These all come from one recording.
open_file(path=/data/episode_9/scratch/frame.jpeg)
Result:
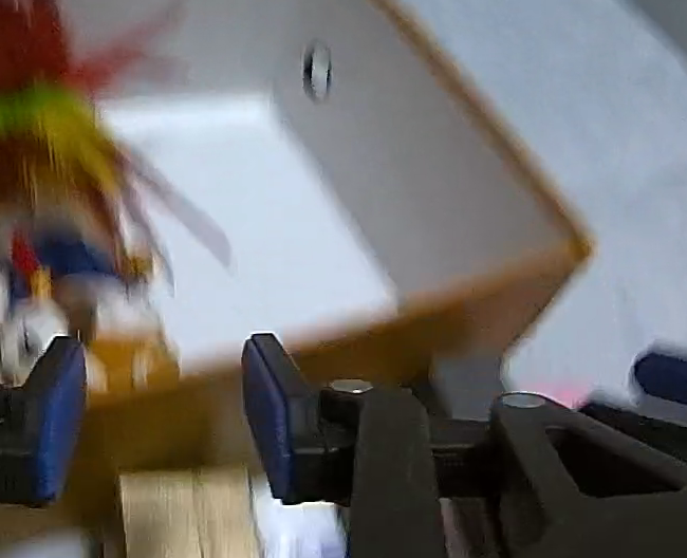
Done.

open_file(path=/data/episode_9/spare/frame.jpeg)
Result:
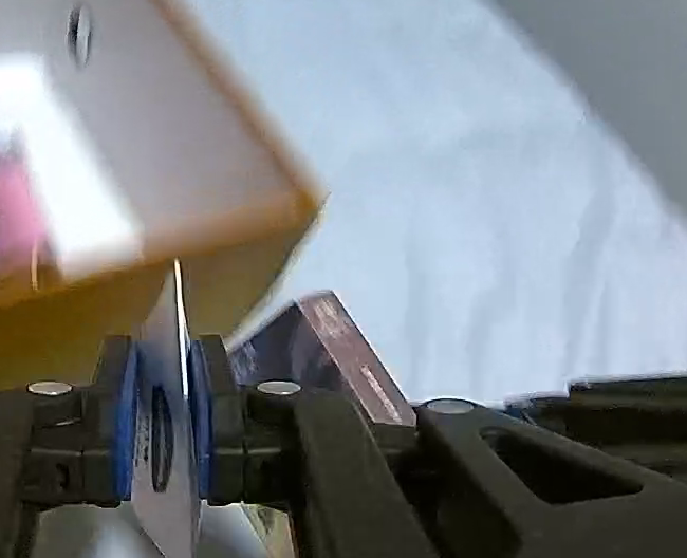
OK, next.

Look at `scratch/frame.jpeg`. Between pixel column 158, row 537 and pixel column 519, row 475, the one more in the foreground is pixel column 519, row 475.
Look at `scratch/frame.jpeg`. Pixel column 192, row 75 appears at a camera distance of 41 cm.
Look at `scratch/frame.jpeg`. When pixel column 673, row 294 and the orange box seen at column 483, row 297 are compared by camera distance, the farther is pixel column 673, row 294.
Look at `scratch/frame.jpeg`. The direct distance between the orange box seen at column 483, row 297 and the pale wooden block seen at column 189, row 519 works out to 12 cm.
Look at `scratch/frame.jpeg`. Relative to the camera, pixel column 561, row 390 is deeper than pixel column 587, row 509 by 34 cm.
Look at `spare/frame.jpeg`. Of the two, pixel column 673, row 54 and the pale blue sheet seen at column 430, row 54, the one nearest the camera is the pale blue sheet seen at column 430, row 54.
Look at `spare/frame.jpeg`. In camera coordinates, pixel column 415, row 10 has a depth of 75 cm.
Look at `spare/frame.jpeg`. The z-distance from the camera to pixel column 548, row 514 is 8 cm.
